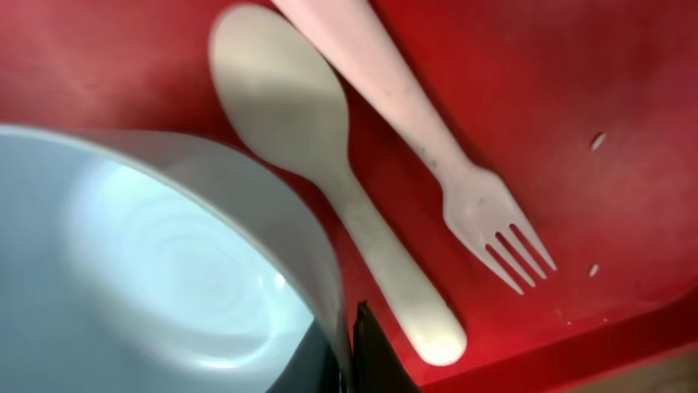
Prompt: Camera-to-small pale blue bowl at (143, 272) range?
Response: 12.6 cm

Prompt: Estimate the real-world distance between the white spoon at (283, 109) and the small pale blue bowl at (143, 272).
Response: 7.8 cm

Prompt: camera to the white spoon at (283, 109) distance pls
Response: 10.8 cm

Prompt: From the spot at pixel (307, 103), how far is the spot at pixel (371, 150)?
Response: 2.6 cm

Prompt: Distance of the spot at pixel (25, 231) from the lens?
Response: 10.7 cm

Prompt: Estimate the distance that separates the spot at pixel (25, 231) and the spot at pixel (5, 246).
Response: 0.6 cm

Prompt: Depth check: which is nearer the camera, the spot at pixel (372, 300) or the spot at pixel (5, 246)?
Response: The spot at pixel (5, 246)

